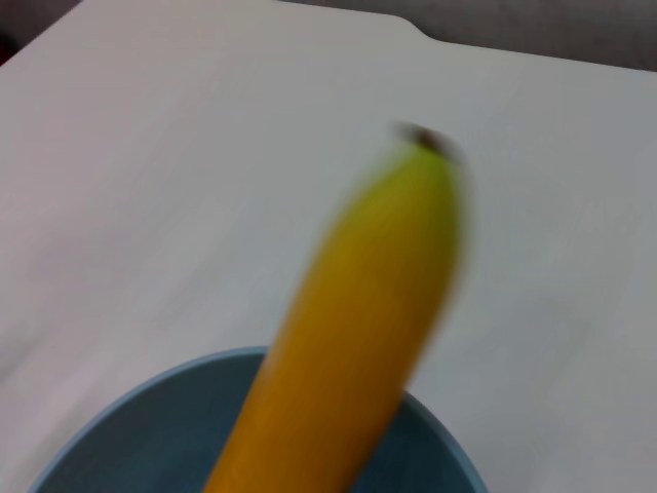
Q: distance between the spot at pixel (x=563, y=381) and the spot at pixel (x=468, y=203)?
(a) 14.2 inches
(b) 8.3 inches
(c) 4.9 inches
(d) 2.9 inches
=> (c)
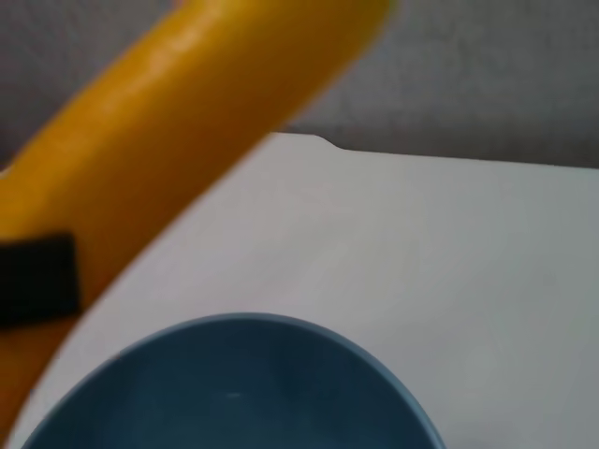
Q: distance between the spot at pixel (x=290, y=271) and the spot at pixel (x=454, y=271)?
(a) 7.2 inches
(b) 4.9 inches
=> (b)
